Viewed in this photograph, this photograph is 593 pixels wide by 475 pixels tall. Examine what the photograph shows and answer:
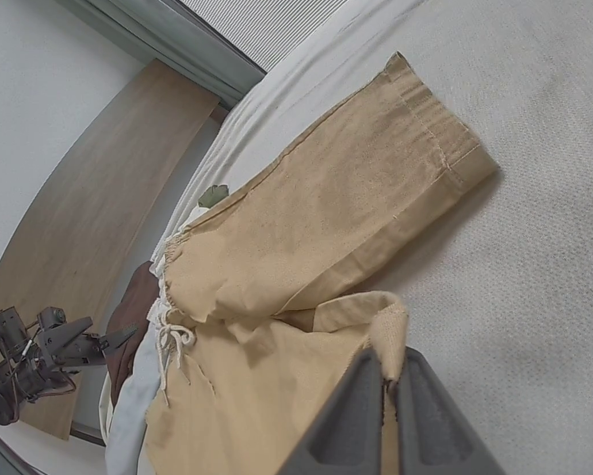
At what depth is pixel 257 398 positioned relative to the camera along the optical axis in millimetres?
219

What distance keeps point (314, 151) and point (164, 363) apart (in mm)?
333

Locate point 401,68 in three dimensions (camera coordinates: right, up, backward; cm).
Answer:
(9.9, 17.2, -25.9)

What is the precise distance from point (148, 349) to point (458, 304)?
0.570 meters

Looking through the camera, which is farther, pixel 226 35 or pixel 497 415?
pixel 226 35

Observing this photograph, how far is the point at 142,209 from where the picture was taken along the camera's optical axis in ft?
3.683

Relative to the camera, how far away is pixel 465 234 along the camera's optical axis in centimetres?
12.7

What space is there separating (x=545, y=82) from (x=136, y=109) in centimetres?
143.5

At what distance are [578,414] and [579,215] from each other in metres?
0.074

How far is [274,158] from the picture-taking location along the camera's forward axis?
1.478 ft

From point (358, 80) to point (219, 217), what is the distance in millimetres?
302

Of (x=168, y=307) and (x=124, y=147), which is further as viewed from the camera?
(x=124, y=147)

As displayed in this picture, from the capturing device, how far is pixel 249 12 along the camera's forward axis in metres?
1.084

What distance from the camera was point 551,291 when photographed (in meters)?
0.083

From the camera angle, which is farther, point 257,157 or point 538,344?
point 257,157

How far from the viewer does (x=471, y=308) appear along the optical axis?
4.36 inches

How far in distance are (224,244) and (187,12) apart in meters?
1.282

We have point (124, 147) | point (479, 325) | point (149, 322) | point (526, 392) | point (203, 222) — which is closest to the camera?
point (526, 392)

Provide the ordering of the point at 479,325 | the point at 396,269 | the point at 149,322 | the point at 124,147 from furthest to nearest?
the point at 124,147 → the point at 149,322 → the point at 396,269 → the point at 479,325

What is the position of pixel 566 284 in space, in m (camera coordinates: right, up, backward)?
(0.094, -0.021, -0.078)

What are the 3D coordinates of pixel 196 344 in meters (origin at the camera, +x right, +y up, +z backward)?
(-0.130, -0.134, -0.382)

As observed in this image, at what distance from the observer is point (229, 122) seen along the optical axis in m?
1.231

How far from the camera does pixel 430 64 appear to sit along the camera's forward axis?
8.70 inches
